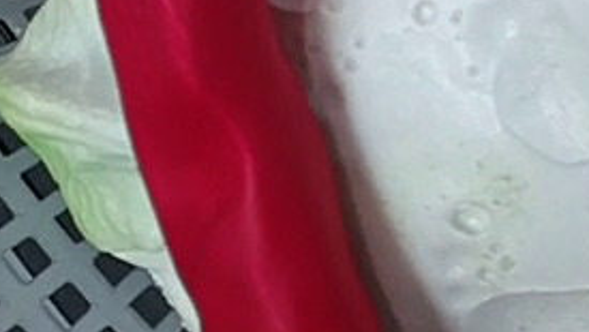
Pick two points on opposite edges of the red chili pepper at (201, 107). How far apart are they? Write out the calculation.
Real size ≈ 1.6 cm
Edge pixels: (129, 126), (299, 82)
Size in the image = √((299 − 129)² + (126 − 82)²) = 176 px
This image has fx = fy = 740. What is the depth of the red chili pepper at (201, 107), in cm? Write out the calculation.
Depth = focal length × real size / size in the image = 740 × 1.6 / 176 = 6.7 cm
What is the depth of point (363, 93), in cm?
7.5
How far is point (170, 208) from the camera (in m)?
0.066
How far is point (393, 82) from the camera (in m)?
0.074
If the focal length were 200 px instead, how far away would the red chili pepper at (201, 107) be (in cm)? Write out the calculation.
Depth = focal length × real size / size in the image = 200 × 1.6 / 176 = 1.8 cm
